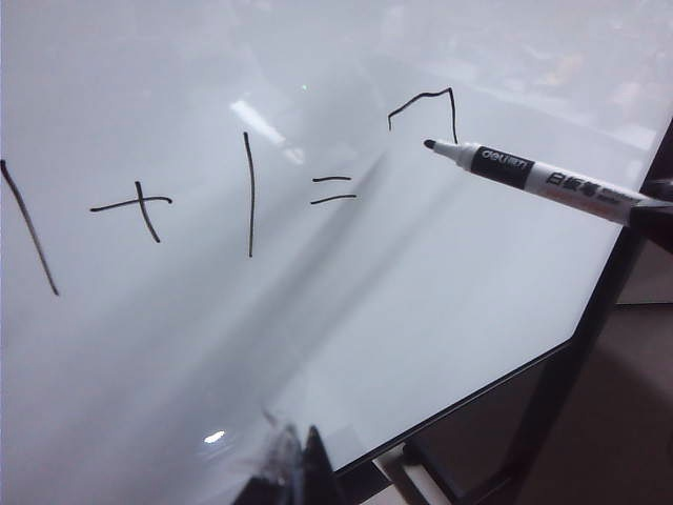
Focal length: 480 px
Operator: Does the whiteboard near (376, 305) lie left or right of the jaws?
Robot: right
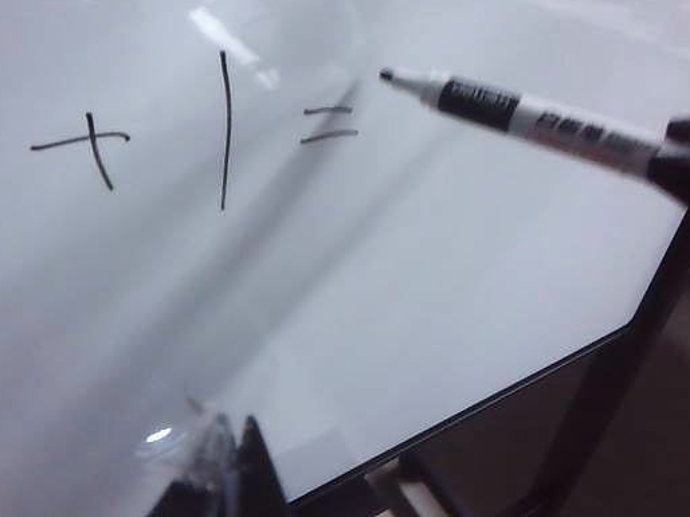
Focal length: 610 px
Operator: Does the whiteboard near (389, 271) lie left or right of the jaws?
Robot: right
